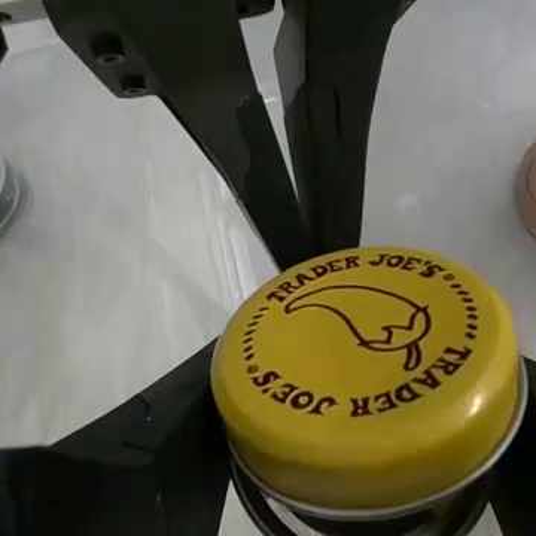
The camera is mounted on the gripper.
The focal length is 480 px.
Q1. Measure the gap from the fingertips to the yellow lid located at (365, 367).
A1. 39 mm

